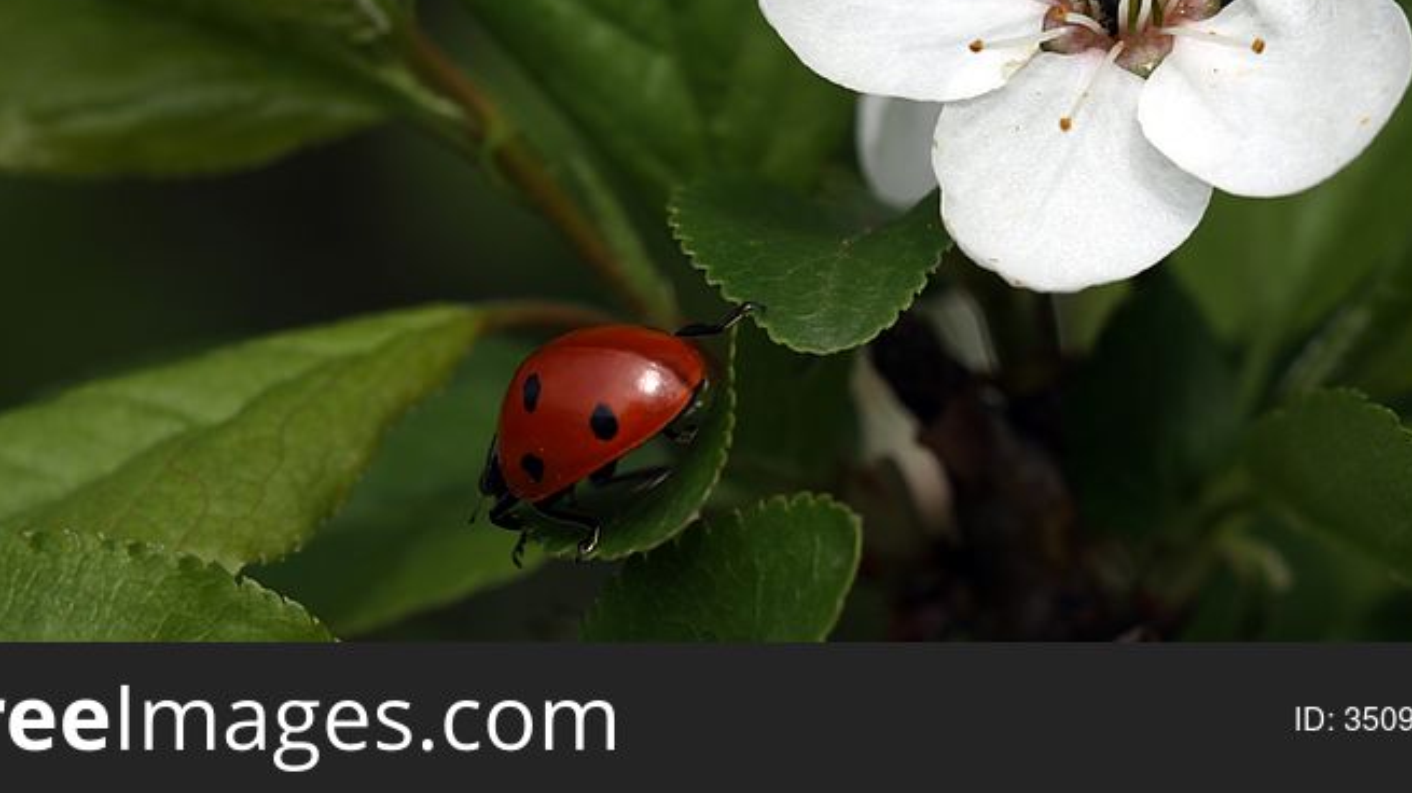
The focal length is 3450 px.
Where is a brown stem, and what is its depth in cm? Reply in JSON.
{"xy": [527, 173], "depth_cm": 11.8}
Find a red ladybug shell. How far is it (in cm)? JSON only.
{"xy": [591, 404], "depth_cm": 10.4}
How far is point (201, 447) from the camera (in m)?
0.105
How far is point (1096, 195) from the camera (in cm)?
10.4
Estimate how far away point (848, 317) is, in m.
0.097
